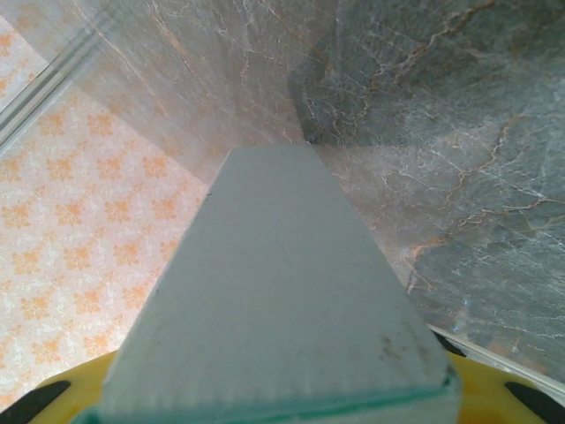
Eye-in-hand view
Of the pair the box near (282,309) and the point at (418,273), the one farther out is the point at (418,273).
The point at (466,138) appears at a camera distance of 4 in.
The distance from the camera to the point at (503,139) comes out to 4 in.
The range from the camera to the point at (459,23) is 3 in.
The point at (452,199) is at a depth of 5 in.
The direct distance between the box near (282,309) and the point at (418,273) works out to 9 in.
